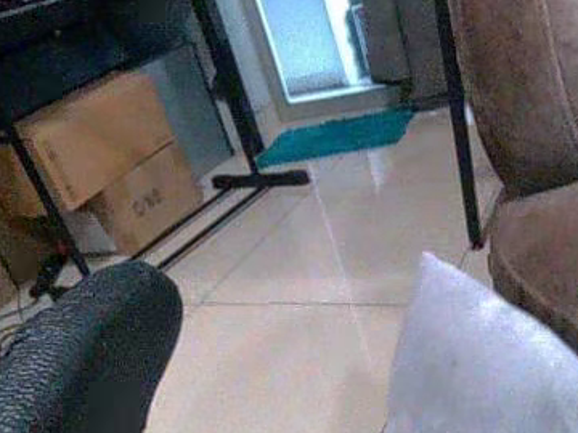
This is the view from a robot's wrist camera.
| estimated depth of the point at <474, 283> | 21 inches |
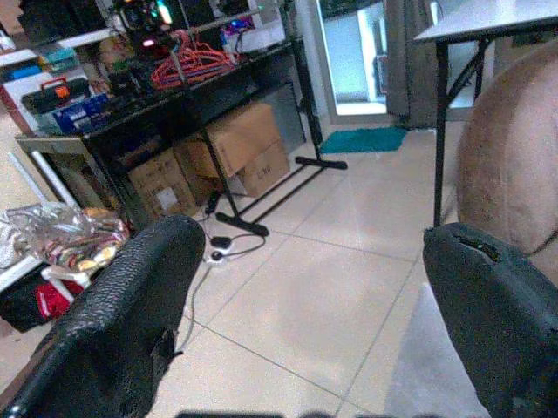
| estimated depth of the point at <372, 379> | 38 inches |
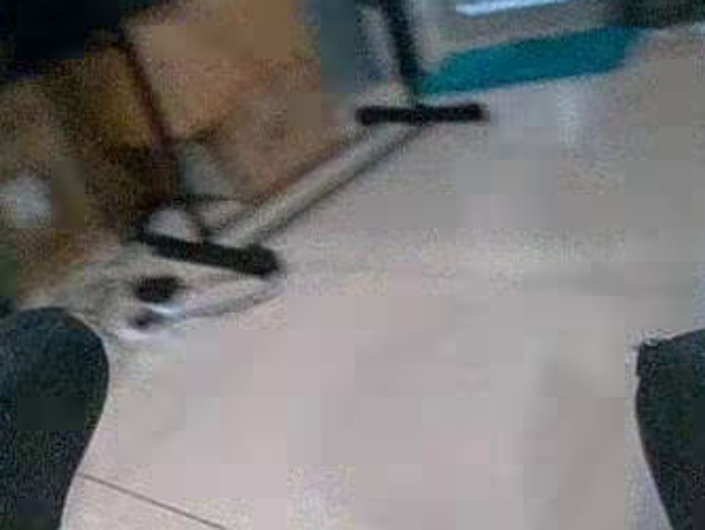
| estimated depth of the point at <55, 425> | 3 inches |
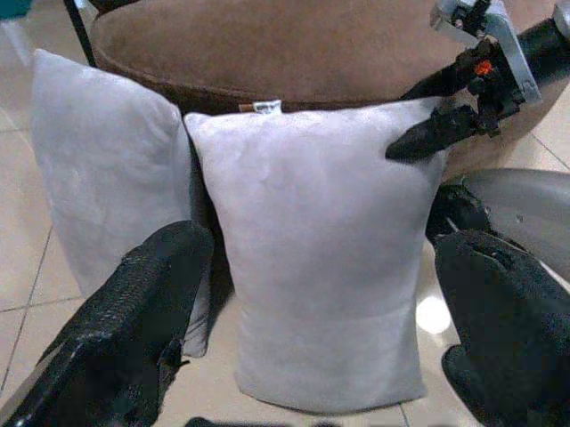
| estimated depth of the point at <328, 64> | 15 inches |
